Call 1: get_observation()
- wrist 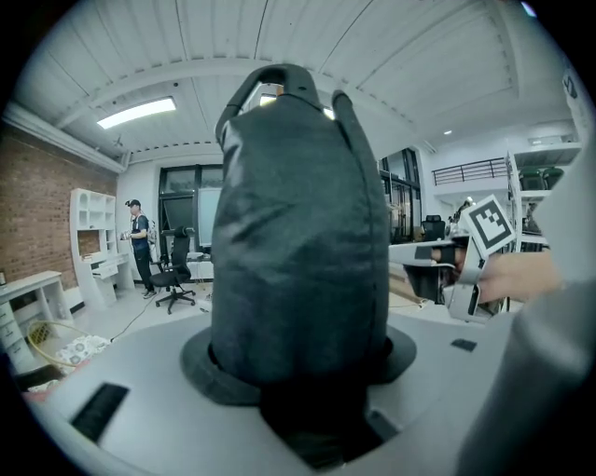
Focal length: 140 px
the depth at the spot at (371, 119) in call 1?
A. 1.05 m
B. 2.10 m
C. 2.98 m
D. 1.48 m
D. 1.48 m
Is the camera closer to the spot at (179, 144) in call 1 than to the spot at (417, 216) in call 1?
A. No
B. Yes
B. Yes
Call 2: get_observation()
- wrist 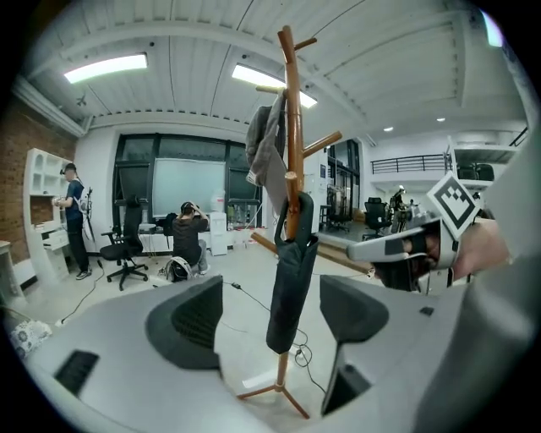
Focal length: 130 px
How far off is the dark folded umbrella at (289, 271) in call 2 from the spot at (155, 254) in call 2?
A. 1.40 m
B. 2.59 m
B. 2.59 m
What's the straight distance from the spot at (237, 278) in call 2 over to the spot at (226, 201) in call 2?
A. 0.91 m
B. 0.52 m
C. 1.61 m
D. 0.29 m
C. 1.61 m
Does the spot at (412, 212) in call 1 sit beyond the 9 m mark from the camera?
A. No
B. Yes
A. No
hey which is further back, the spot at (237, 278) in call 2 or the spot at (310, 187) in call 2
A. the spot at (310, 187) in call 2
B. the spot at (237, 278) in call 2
A. the spot at (310, 187) in call 2
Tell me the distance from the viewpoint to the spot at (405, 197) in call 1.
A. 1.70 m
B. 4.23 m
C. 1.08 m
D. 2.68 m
B. 4.23 m
